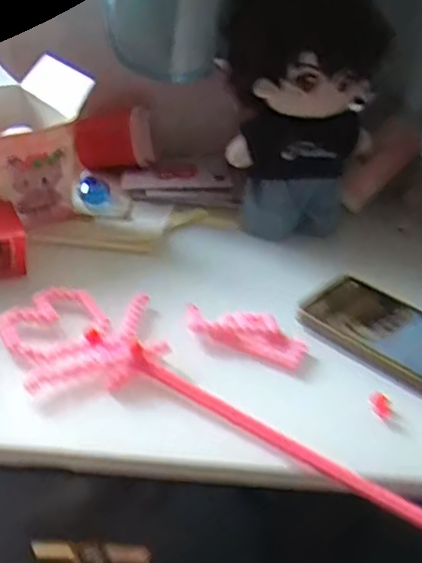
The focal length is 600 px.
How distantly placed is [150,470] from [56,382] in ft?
0.257

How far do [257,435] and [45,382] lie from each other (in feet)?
0.422

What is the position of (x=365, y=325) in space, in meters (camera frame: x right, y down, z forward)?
(0.111, 0.032, 0.432)

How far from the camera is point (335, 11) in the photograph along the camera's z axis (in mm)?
439

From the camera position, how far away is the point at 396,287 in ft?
1.809

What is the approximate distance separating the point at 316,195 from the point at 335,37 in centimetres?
13.2

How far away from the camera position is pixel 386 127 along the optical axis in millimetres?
530

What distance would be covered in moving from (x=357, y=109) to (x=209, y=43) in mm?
135

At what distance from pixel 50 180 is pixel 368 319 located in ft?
0.906

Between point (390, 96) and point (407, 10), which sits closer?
point (407, 10)

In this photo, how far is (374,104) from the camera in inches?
20.19

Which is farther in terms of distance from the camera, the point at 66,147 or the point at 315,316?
the point at 66,147

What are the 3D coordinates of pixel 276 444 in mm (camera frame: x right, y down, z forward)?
(37, 93, 339)

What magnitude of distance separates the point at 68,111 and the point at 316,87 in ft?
0.654

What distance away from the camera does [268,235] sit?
1.790 ft

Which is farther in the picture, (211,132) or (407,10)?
(211,132)

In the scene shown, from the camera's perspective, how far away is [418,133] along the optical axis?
0.526 metres

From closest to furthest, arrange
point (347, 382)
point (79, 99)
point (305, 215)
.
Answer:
1. point (347, 382)
2. point (79, 99)
3. point (305, 215)

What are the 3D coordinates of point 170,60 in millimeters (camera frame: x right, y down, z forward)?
(-35, -193, 524)

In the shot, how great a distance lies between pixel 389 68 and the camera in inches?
19.48

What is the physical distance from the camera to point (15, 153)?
0.455 meters

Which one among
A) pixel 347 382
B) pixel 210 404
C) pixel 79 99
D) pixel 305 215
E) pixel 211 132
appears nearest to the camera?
pixel 210 404

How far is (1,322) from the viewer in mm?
386
